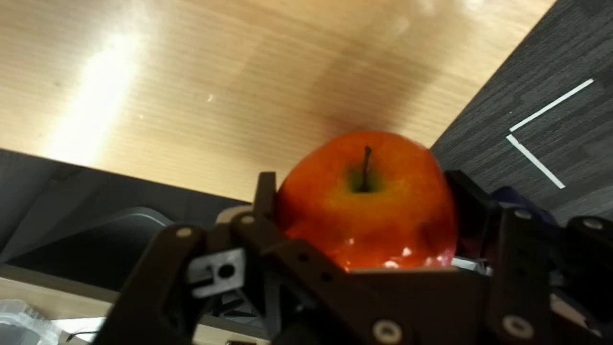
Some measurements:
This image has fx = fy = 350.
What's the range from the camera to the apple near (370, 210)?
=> I'd estimate 126 millimeters.
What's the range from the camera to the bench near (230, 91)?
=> I'd estimate 170 millimeters.
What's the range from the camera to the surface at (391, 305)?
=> I'd estimate 74 millimeters.
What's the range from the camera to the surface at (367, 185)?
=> I'd estimate 137 millimeters.
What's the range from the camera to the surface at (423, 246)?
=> I'd estimate 123 millimeters.
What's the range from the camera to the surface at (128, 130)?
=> I'd estimate 189 millimeters.
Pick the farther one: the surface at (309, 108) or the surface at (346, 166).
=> The surface at (309, 108) is further away.
